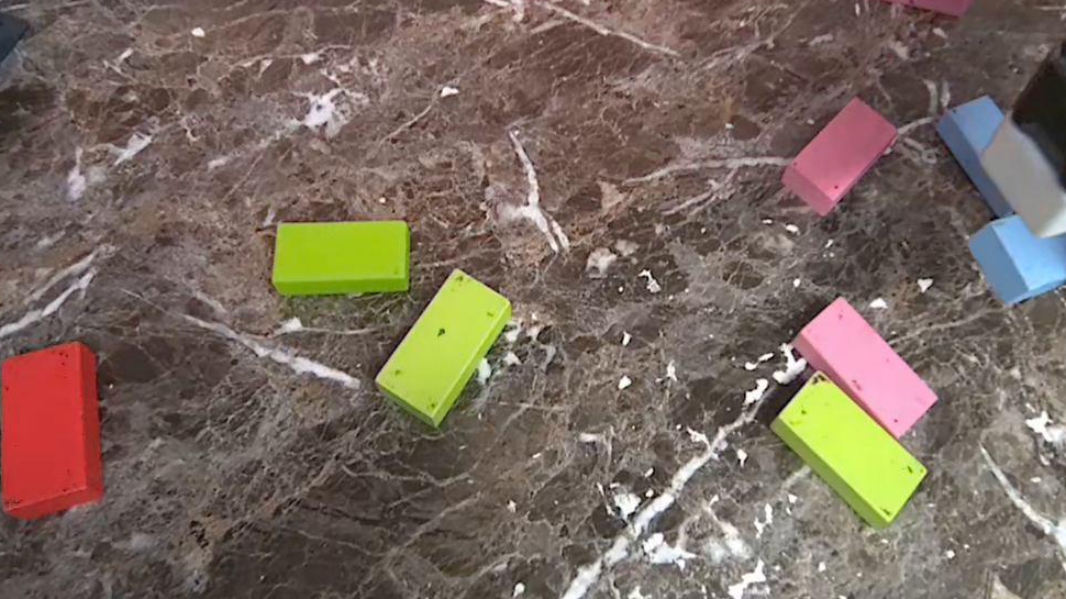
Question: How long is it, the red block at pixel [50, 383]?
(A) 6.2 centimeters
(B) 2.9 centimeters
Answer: A

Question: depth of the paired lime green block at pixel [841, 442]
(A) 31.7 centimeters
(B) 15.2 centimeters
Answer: A

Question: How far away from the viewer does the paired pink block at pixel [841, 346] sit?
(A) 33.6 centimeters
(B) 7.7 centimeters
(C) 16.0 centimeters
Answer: A

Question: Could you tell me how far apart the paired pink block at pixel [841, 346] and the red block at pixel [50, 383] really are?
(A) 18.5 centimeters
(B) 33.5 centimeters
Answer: B

